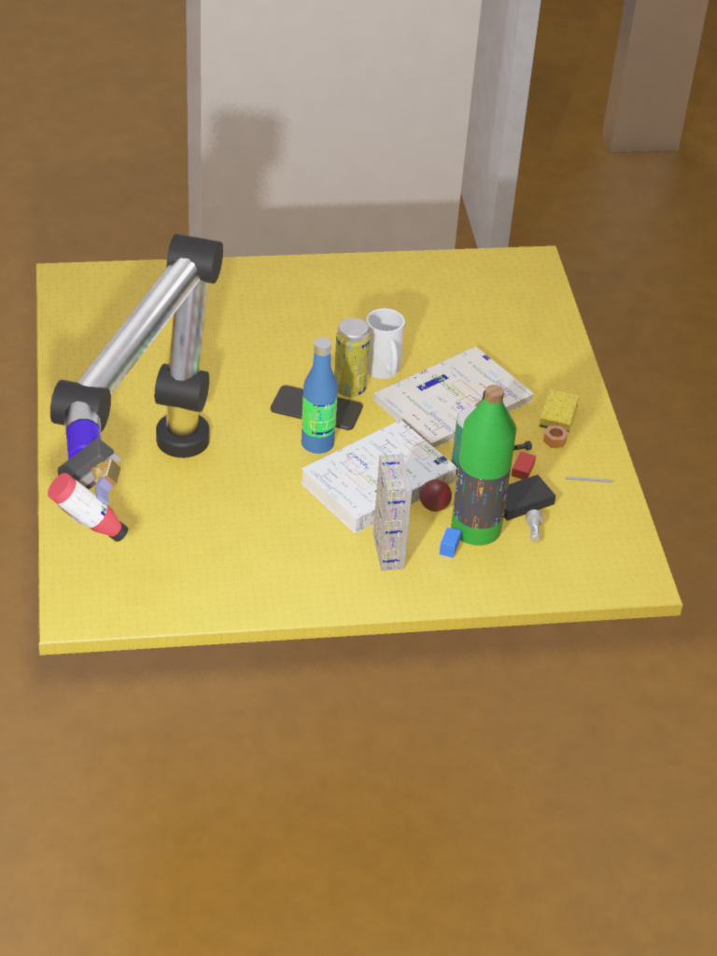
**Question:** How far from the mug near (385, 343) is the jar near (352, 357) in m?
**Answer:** 0.1

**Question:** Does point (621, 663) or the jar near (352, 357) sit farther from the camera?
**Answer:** point (621, 663)

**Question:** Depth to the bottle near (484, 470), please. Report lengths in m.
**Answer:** 3.0

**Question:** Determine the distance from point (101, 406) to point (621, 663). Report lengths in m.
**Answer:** 1.6

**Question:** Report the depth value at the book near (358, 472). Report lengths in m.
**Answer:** 3.2

